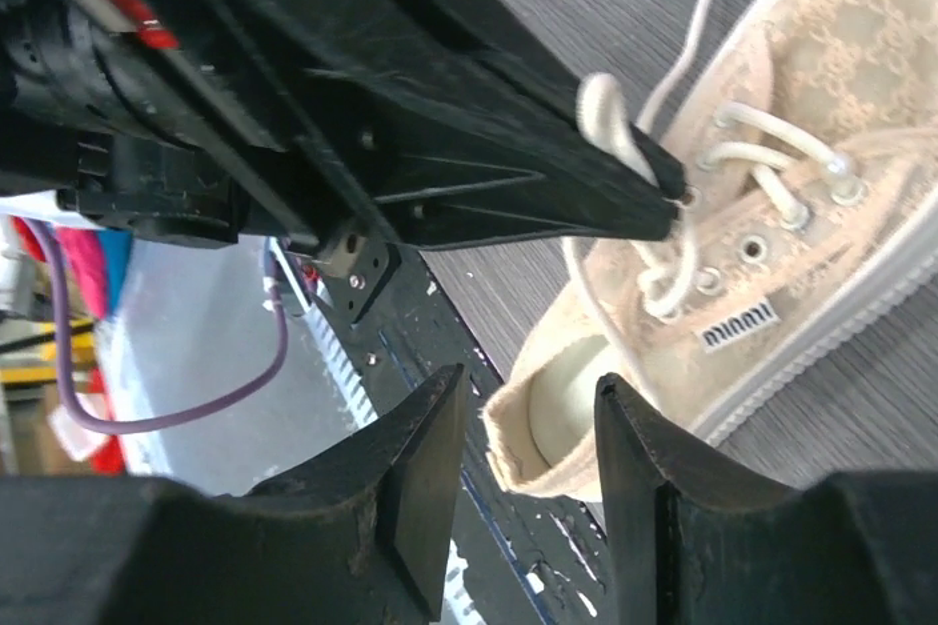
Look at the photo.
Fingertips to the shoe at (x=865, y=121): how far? Distance is 13.4 centimeters.
